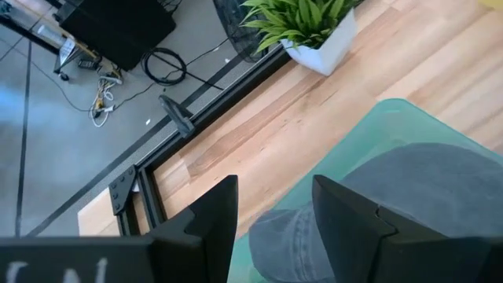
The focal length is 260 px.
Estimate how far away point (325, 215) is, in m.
0.089
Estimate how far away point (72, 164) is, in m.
2.008
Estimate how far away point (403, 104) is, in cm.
22.7
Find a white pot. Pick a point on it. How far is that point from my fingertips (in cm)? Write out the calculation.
Where the fingertips would meet: pixel (277, 188), depth: about 11.0 cm
White pot: pixel (320, 59), depth: about 30.2 cm
Forward = object depth - fingertip depth = 30.2 - 11.0 = 19.2 cm
Right of the fingertips: about 6.9 cm
Down from the fingertips: about -12.0 cm
Straight-line distance = sqrt(forward^2 + right^2 + down^2) = sqrt(19.2^2 + 6.9^2 + (-12.0)^2) = 23.7 cm
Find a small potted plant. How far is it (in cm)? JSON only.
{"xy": [311, 24], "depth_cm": 26.9}
